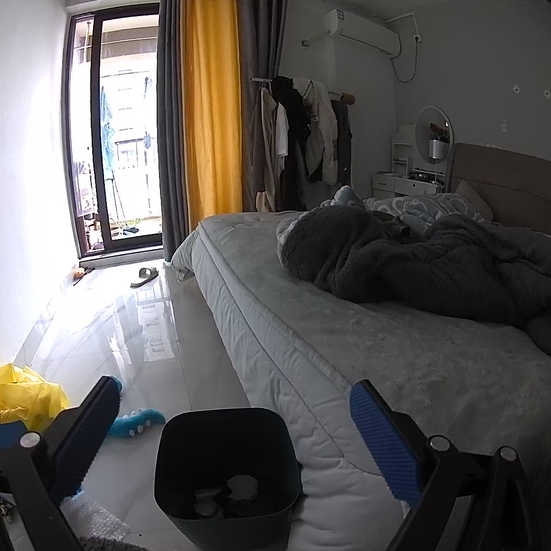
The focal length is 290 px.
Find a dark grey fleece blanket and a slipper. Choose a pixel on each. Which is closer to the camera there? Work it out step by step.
Dark grey fleece blanket: pixel (466, 268), depth ≈ 48.0 cm
Slipper: pixel (147, 275), depth ≈ 186.3 cm
Compare the depths: 48.0 < 186.3
Closer to the camera: dark grey fleece blanket
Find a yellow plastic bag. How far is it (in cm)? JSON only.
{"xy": [11, 394], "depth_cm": 65.4}
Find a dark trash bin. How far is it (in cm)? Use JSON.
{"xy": [205, 447], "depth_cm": 53.2}
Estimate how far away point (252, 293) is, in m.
0.63
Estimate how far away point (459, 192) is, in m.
1.37
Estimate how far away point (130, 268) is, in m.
2.05
